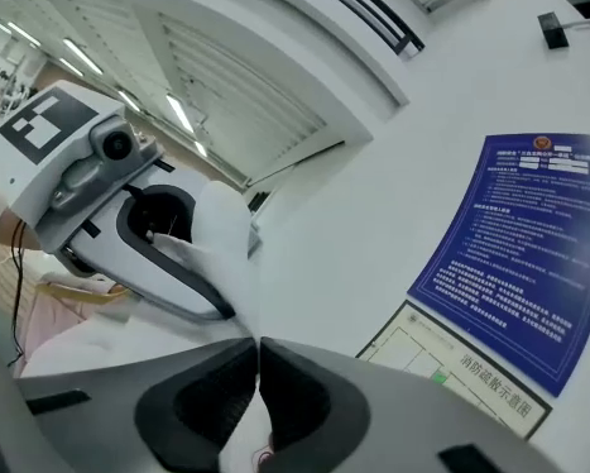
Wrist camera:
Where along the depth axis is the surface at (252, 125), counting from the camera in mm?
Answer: 2368 millimetres
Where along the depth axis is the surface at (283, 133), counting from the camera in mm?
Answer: 2103 millimetres
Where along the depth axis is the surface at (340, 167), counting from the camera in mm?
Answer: 1082 millimetres
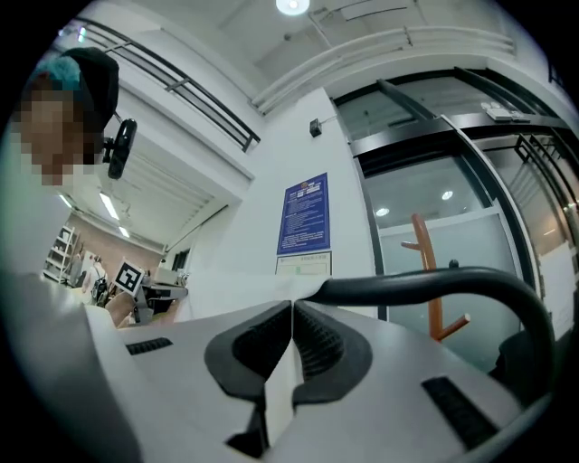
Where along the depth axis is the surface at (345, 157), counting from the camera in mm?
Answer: 712 millimetres
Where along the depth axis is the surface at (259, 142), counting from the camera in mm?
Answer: 1994 millimetres
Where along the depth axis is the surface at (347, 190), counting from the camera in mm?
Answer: 618 millimetres
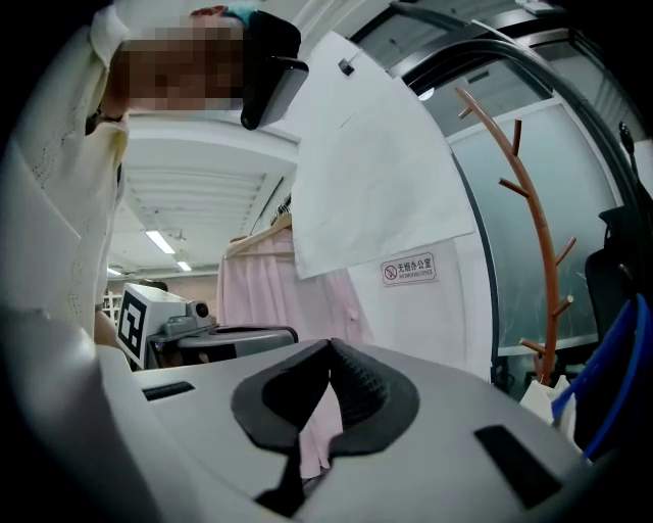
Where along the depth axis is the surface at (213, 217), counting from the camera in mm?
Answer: 2373 millimetres
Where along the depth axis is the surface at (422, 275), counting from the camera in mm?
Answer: 577 millimetres
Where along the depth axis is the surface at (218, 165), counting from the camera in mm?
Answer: 1367 millimetres
